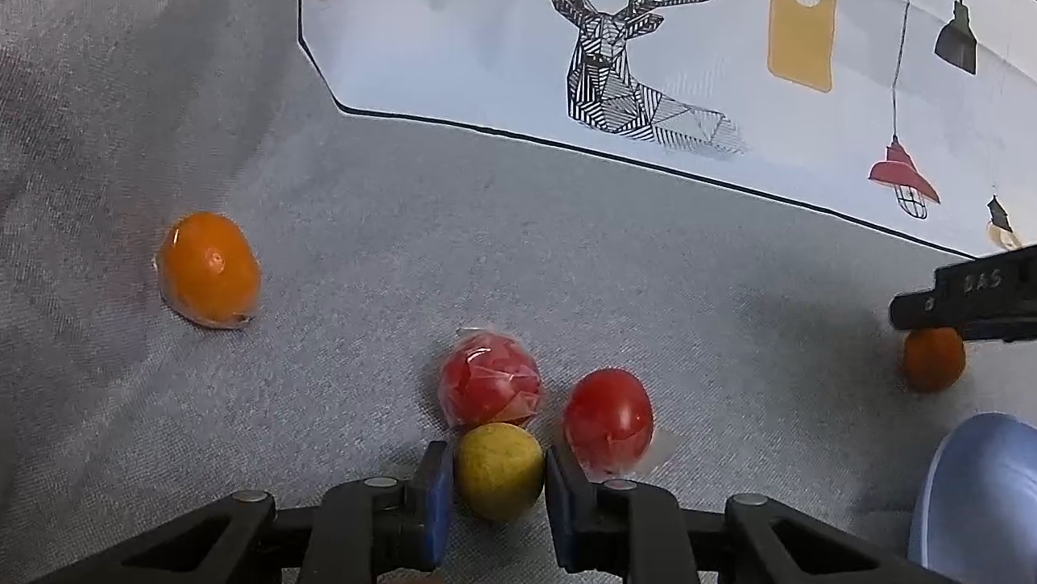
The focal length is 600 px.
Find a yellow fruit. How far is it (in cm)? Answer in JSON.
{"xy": [500, 458], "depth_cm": 14.8}
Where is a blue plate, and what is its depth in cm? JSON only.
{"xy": [997, 502], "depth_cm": 19.8}
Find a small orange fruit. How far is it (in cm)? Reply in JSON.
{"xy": [209, 273], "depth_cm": 18.9}
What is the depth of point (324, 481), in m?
0.17
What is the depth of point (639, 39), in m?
0.38
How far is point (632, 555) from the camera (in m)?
0.08
